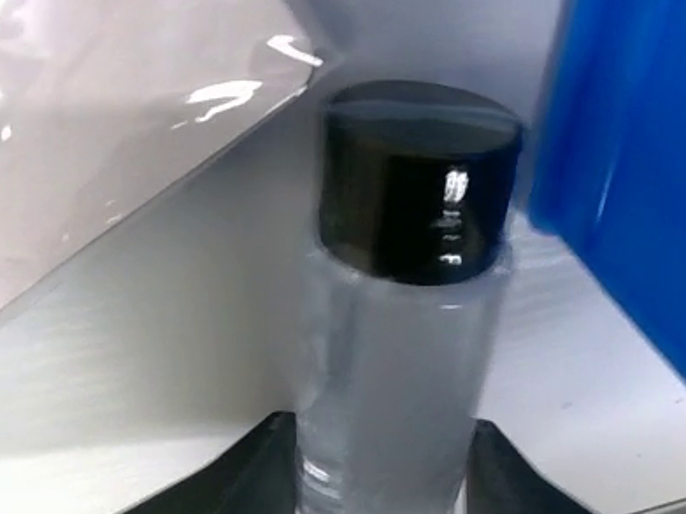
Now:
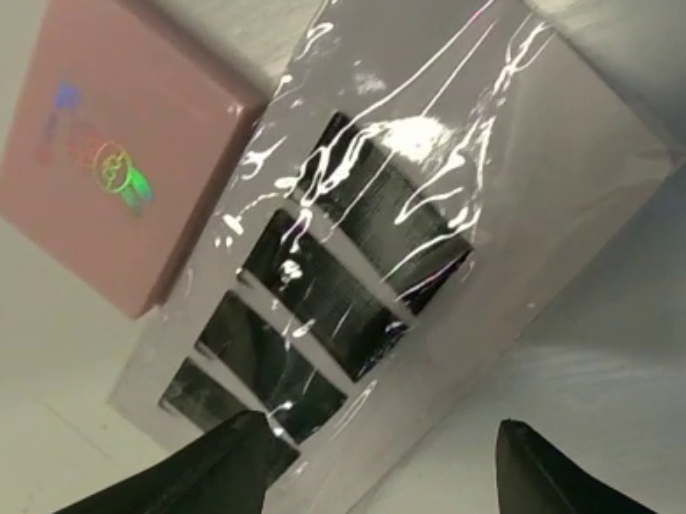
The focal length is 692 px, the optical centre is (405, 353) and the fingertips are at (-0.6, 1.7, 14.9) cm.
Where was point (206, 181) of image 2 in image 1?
out of view
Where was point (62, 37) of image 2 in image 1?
out of view
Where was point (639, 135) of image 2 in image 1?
[272, 17]
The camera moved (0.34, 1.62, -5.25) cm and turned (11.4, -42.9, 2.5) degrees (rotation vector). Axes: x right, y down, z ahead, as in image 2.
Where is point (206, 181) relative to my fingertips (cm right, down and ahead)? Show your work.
Match in image 1: out of view, so can't triangulate
Depth by eye ≈ 16.5 cm
Right of the camera = (x - centre x) * depth / focal length = (206 - 405) * 16.5 / 692 = -4.7 cm
Down from the camera = (y - centre y) * depth / focal length = (181 - 353) * 16.5 / 692 = -4.1 cm
Offset = (right, down, depth) - fingertips = (-4.7, -4.1, 16.5) - (-0.6, 1.7, 14.9) = (-4.1, -5.8, 1.6) cm
Between the fingers? no
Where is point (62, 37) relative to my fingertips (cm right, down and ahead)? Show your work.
Match in image 1: out of view, so can't triangulate
Depth by eye ≈ 16.0 cm
Right of the camera = (x - centre x) * depth / focal length = (62 - 405) * 16.0 / 692 = -7.9 cm
Down from the camera = (y - centre y) * depth / focal length = (37 - 353) * 16.0 / 692 = -7.3 cm
Offset = (right, down, depth) - fingertips = (-7.9, -7.3, 16.0) - (-0.6, 1.7, 14.9) = (-7.3, -9.0, 1.1) cm
Between the fingers? no
